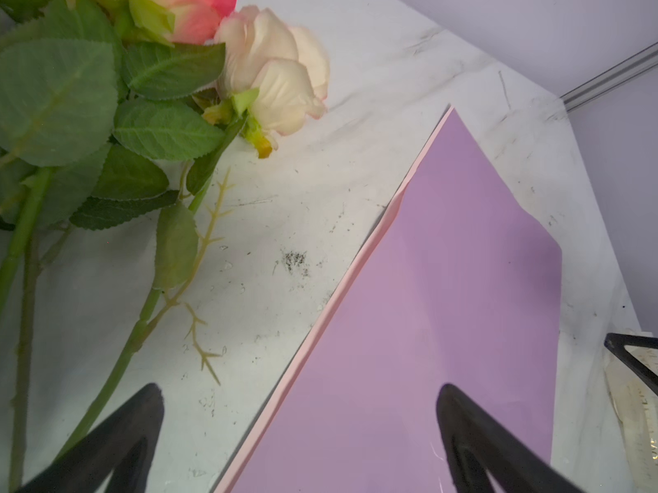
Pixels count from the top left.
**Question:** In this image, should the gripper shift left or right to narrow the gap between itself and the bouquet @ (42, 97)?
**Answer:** Left.

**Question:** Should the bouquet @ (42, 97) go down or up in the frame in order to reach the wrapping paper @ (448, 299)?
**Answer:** Down.

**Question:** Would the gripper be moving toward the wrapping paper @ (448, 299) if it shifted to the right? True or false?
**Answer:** True.

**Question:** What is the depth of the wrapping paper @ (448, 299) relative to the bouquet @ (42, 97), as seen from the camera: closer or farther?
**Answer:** Farther.

